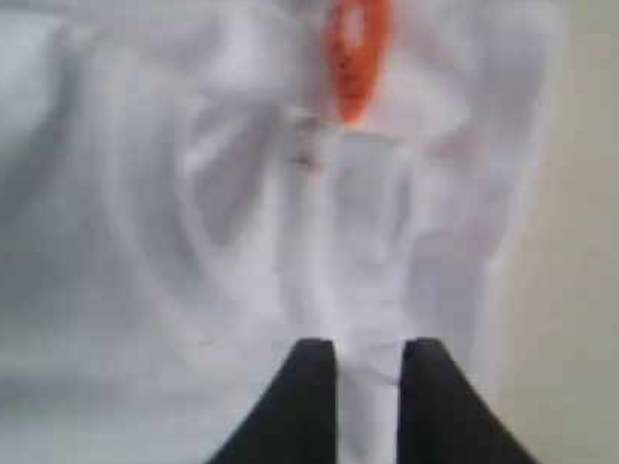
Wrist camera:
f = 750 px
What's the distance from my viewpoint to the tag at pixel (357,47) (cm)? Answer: 21.2 centimetres.
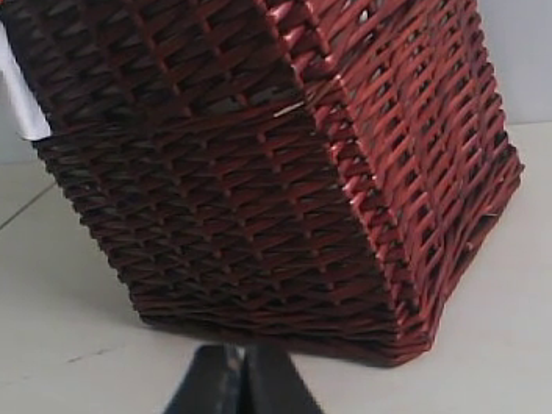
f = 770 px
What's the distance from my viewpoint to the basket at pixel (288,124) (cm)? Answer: 43.6 centimetres.
